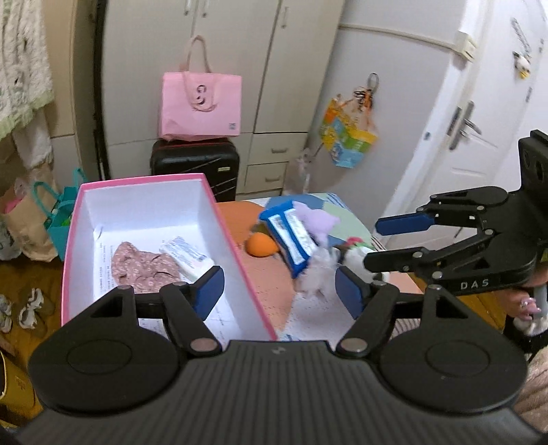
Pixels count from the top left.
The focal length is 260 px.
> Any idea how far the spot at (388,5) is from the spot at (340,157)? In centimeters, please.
Somewhere around 75 cm.
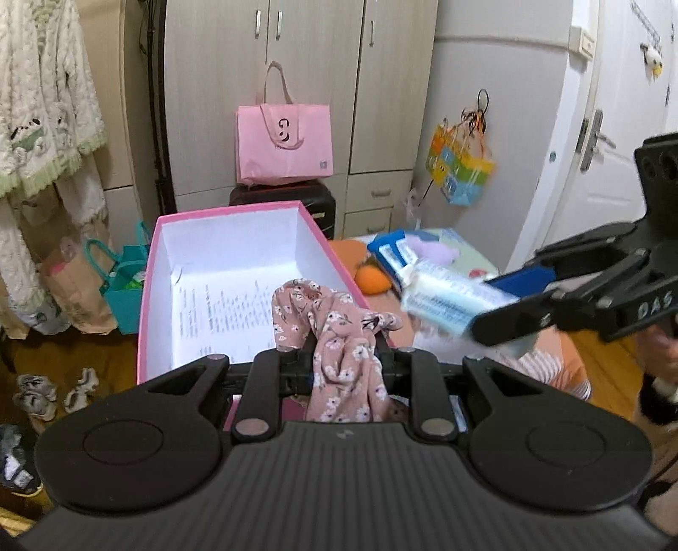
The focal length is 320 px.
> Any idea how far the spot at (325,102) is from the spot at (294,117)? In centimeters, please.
Somewhere around 17 cm.
